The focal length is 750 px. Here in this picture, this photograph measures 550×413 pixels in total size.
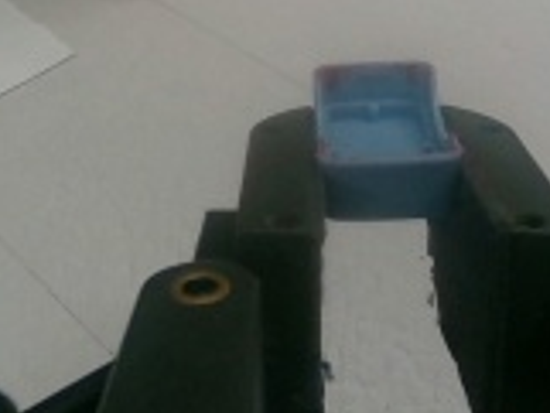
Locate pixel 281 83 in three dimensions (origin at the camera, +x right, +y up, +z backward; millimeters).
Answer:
(2, 37, -221)

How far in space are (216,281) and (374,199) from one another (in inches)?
1.10

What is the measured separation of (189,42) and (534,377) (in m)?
0.180

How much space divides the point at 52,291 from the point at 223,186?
0.160 feet

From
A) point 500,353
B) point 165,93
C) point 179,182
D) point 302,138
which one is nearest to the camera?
point 500,353

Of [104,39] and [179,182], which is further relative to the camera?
[104,39]

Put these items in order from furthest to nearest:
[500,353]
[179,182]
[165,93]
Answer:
[165,93], [179,182], [500,353]

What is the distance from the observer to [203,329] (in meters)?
0.067

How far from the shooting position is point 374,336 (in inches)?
6.48

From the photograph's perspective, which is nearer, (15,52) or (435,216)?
(435,216)

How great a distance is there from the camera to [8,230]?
0.610 feet

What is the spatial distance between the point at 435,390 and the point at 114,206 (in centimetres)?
9.0

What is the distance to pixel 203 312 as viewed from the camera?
0.069 metres

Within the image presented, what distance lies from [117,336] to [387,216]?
9.0cm

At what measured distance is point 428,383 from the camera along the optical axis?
157 mm

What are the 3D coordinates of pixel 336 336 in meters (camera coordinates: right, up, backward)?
(0.014, -0.028, -0.165)

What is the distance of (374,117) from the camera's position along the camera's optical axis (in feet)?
0.340

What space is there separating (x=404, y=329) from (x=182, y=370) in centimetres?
11.0

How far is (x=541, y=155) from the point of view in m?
0.198

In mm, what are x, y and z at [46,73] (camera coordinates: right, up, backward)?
(-69, 41, -226)

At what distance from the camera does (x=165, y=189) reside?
0.194m

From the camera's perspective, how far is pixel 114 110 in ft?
0.701

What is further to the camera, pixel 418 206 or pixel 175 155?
pixel 175 155
